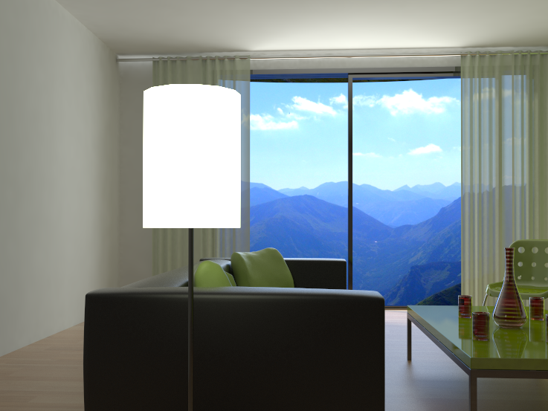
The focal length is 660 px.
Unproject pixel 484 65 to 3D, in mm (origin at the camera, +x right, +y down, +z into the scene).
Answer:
(2100, -1402, 6650)

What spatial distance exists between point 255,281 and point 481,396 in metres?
1.52

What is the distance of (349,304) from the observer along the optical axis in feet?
7.08

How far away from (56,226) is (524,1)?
4121 mm

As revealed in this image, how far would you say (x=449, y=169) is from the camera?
41.5 ft

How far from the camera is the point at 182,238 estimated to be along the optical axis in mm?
6774

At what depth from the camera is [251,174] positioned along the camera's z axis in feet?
42.4

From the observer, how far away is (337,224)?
12973 millimetres

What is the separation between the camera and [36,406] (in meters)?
3.06

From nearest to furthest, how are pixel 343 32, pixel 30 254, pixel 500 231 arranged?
pixel 30 254
pixel 343 32
pixel 500 231

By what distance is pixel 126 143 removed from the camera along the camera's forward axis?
22.8 ft

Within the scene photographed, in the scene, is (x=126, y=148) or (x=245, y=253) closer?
(x=245, y=253)

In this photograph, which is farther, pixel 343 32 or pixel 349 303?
pixel 343 32

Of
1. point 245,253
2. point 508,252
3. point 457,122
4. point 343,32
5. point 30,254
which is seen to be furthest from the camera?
point 457,122

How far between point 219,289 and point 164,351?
277 mm

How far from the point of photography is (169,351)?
7.14 feet

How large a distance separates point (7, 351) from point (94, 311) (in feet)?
8.23

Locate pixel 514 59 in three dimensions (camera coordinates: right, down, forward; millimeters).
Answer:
(2405, -1462, 6657)

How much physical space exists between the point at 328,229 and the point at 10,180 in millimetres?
9058

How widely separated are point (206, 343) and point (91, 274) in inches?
163

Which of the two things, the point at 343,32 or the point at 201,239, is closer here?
the point at 343,32

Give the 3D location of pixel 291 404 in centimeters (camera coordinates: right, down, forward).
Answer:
(6, 65, 215)

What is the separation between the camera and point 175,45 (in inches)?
257
